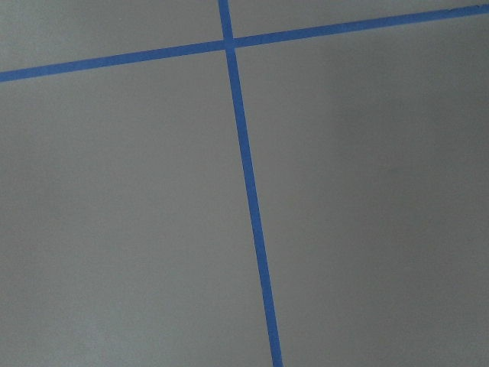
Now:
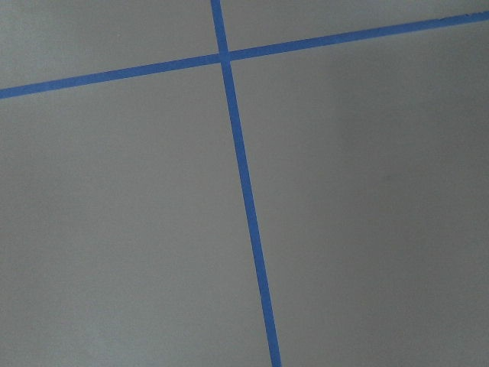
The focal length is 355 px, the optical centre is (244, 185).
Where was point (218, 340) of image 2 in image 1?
[218, 333]
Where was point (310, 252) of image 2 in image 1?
[313, 245]
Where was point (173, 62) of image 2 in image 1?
[176, 48]
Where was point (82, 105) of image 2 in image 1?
[81, 91]
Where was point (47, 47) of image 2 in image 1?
[46, 30]
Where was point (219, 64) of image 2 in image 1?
[223, 51]
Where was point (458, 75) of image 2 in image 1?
[466, 67]
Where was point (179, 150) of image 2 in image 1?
[181, 139]
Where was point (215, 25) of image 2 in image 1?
[220, 11]
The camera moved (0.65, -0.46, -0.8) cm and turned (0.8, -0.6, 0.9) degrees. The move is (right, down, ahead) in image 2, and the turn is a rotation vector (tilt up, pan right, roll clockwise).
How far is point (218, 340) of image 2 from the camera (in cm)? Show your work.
Same point in image 1: (218, 333)
Lens distortion: small
With the camera's turn undone = (218, 333) rotated by (-0.8, 0.6, -0.9) degrees = (224, 339)
Shift in x = 224 - 218 = 6 px, too small to triangulate
Depth ≈ 36.8 cm
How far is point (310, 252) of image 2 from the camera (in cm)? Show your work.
Same point in image 1: (313, 245)
Lens distortion: small
With the camera's turn undone = (313, 245) rotated by (-0.8, 0.6, -0.9) degrees = (318, 249)
Shift in x = 318 - 310 = 8 px, too small to triangulate
Depth ≈ 37.1 cm
